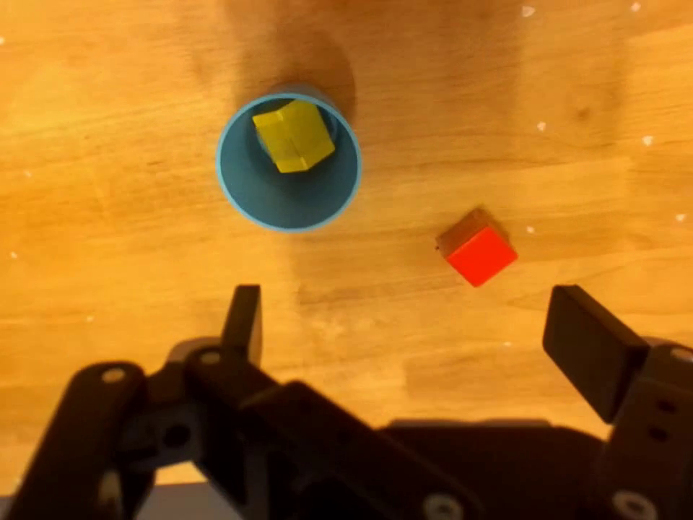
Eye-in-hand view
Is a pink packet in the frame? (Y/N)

N

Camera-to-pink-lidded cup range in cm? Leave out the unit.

not in frame

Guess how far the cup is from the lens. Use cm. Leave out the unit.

31.7

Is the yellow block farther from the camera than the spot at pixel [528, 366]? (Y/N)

N

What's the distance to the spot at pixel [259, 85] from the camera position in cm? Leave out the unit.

34.6

